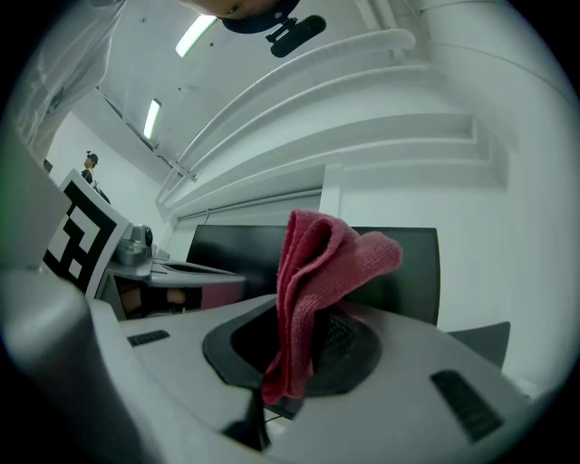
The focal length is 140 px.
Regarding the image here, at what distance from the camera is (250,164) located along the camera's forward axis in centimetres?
117.1

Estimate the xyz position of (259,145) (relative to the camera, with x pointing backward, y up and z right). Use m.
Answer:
(-1.157, 0.784, -0.314)

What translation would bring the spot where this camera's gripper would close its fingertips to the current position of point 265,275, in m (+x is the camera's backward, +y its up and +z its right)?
(-0.136, -0.035, -0.043)

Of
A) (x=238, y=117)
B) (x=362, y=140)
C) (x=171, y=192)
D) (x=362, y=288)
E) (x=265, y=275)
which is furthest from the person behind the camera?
(x=171, y=192)

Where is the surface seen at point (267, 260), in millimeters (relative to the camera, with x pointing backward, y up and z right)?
(-254, -61, -48)

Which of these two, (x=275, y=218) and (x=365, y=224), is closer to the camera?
(x=365, y=224)

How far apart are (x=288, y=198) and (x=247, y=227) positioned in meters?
0.814

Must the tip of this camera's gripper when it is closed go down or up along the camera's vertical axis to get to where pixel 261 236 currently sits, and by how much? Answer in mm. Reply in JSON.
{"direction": "up", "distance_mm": 35}

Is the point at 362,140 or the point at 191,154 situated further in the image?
the point at 191,154

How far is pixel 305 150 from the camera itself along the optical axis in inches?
36.65

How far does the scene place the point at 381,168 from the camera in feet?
1.989

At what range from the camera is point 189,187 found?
206.3 centimetres

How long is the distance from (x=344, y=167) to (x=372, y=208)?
1.042 ft

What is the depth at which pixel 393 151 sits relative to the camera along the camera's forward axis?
0.602 m

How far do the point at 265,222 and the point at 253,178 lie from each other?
401 mm

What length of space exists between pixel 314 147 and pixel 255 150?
58.5 centimetres

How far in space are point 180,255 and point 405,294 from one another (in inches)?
104.99

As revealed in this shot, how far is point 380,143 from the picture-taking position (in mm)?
665

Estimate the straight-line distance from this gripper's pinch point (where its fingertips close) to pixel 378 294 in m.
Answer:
0.143

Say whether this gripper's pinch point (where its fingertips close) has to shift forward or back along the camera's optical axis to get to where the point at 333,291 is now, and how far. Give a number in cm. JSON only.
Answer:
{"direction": "back", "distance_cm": 3.7}

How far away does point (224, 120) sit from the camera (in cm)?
79.8

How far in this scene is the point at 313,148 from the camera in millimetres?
896

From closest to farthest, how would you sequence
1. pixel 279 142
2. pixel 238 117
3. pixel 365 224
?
pixel 365 224 → pixel 279 142 → pixel 238 117

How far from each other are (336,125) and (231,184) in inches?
43.95

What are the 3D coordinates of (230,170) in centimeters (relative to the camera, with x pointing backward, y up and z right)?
(-130.0, 60.4, -65.3)

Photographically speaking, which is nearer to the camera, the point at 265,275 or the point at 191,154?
the point at 265,275

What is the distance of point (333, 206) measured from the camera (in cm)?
62.0
